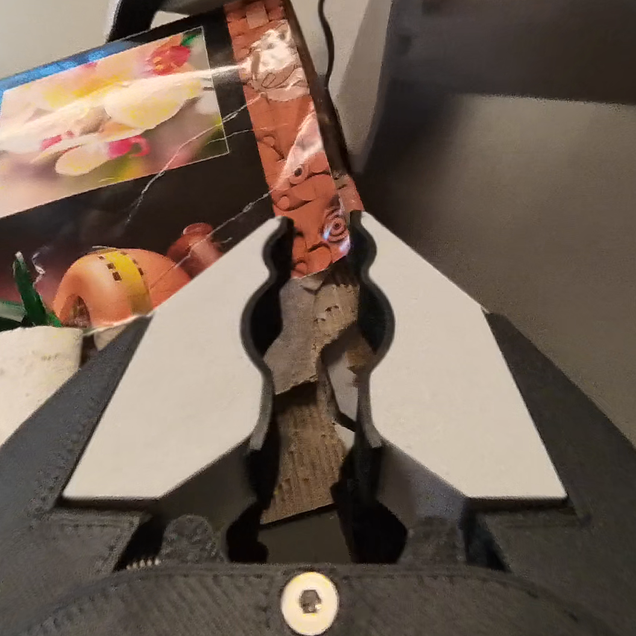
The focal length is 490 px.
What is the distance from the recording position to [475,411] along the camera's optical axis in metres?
0.08

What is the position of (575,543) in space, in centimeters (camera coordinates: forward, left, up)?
(6.2, -3.1, -2.7)

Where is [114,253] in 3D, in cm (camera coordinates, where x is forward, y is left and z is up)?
(15.6, 6.5, 2.2)

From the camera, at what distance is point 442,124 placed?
22.1 centimetres

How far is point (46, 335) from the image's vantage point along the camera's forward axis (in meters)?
0.15

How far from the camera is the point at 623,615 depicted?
0.183 ft

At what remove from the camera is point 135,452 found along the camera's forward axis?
0.07m

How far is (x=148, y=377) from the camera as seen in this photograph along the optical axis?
8.4 centimetres

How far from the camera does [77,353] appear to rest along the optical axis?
0.483 feet

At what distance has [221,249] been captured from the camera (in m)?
0.15

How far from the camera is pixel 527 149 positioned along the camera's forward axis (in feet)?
0.69
